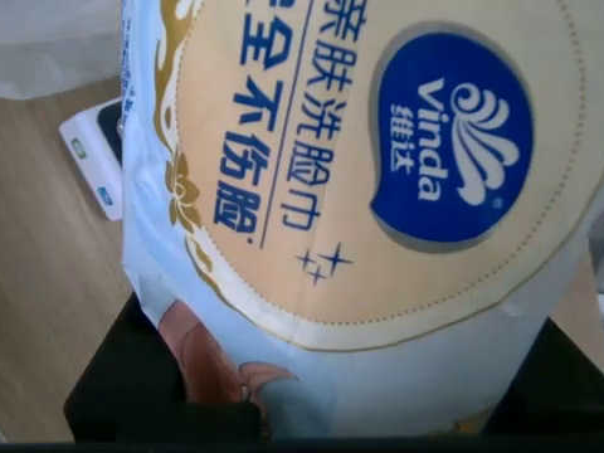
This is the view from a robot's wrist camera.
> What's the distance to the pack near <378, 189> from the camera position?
Estimated at 2.2 inches.
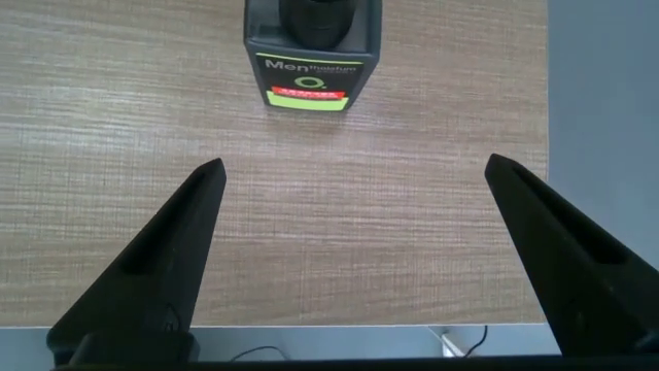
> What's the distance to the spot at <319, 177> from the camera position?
Estimated at 9.6 inches.
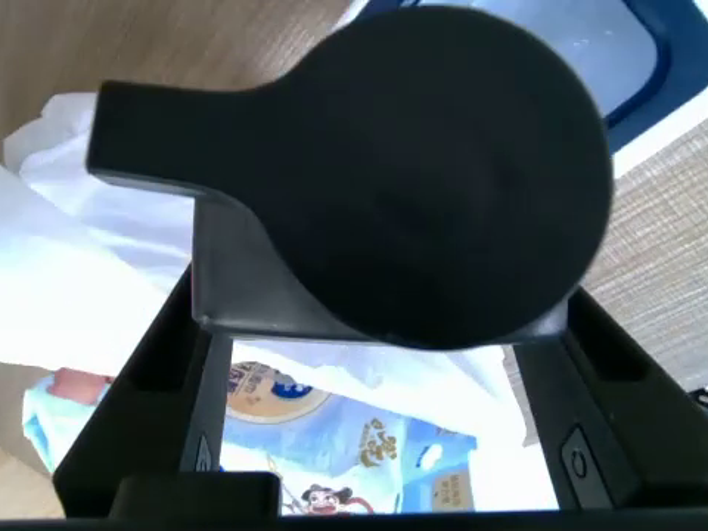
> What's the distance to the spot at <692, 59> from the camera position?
Estimated at 5.6 inches.
